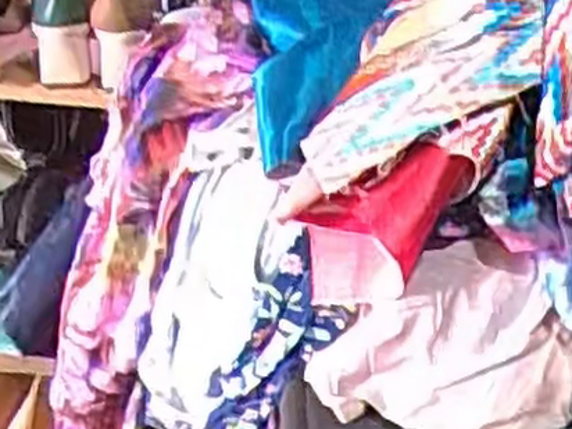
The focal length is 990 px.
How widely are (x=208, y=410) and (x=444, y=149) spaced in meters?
0.260

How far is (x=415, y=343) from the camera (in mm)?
633

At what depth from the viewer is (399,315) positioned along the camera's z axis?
642 mm

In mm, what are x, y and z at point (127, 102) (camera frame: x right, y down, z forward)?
(-128, -91, 807)

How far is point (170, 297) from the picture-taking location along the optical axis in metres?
0.749

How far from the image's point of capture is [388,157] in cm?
60.5

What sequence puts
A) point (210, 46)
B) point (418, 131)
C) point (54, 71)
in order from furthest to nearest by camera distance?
point (54, 71) → point (210, 46) → point (418, 131)

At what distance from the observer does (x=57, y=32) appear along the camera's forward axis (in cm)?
102.7

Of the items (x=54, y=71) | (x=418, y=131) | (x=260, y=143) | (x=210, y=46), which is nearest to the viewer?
(x=418, y=131)

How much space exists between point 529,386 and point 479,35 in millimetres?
224

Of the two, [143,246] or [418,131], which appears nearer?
[418,131]

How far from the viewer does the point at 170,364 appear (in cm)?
75.3

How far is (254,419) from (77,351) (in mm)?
194

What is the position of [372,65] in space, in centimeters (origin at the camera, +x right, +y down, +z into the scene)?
(5.7, -9.7, 64.3)

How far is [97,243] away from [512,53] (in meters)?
0.362

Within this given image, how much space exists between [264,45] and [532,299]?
0.918 feet

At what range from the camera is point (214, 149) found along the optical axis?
0.714m

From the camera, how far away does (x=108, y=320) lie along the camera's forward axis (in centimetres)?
79.9

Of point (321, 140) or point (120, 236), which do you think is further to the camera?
point (120, 236)

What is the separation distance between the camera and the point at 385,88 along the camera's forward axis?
630 millimetres

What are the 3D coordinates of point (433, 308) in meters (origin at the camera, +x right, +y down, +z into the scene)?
(0.095, 0.061, 0.632)

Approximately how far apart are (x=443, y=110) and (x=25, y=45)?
26.37 inches

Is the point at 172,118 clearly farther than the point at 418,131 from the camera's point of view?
Yes
